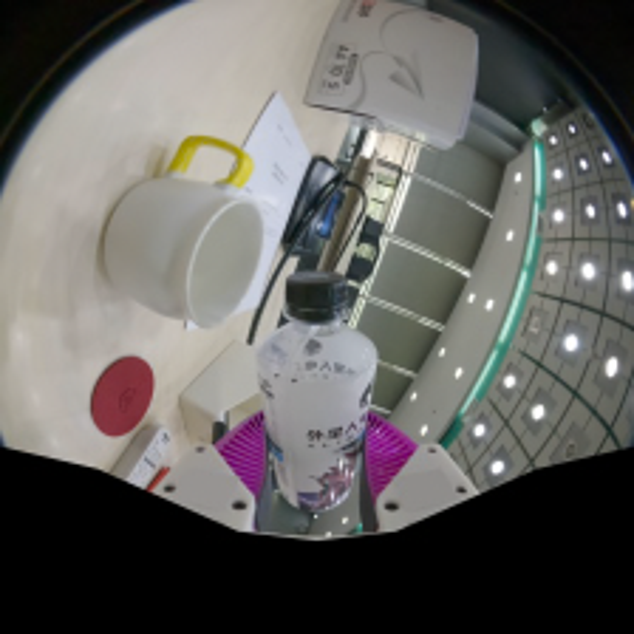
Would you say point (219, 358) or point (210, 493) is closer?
point (210, 493)

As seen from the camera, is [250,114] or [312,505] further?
[250,114]

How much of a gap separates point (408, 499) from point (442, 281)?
17.221 feet

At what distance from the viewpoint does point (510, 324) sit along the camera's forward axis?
262.1 cm

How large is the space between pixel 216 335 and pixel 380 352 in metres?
5.454

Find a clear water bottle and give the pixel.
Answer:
(315, 406)

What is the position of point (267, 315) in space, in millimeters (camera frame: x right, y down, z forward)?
(-111, 0, 530)

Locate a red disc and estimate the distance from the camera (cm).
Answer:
[123,397], 16.2 cm

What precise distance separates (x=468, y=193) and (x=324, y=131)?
496.8cm

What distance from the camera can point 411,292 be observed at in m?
4.862

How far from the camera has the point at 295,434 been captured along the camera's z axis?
99 millimetres

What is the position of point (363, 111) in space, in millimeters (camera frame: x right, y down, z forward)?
(62, -278, 245)

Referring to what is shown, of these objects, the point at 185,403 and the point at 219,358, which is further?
the point at 219,358

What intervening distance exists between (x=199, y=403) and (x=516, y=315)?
3.601m

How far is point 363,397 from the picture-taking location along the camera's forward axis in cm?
9.8

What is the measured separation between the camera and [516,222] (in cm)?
278.3

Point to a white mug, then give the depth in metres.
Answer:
(185, 241), 0.096 metres

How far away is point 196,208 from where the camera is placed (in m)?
0.100

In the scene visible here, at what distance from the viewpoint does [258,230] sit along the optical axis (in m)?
0.156

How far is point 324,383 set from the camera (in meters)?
0.087
